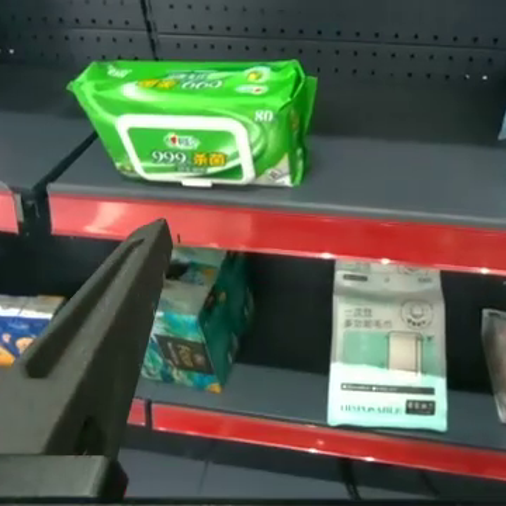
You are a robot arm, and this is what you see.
Q1. Moving the center of a region of interest from the green wipes pack at pixel (200, 124) over to the white-green pack at pixel (388, 353), is the horizontal move to the left or right?
A1. right

Q2. If you flipped this picture across its horizontal axis, on which side of the white-green pack at pixel (388, 353) would the green wipes pack at pixel (200, 124) be: left or right?
A2. left

Q3. When rendering a z-buffer whose values increase with distance from the camera, which has the larger value, the white-green pack at pixel (388, 353) or the green wipes pack at pixel (200, 124)?
A3. the white-green pack

Q4. Moving the white-green pack at pixel (388, 353) and the green wipes pack at pixel (200, 124) only sideways so that one eclipses the other as seen from the camera, which gets eclipsed, the white-green pack at pixel (388, 353) or the green wipes pack at pixel (200, 124)?
A4. the white-green pack

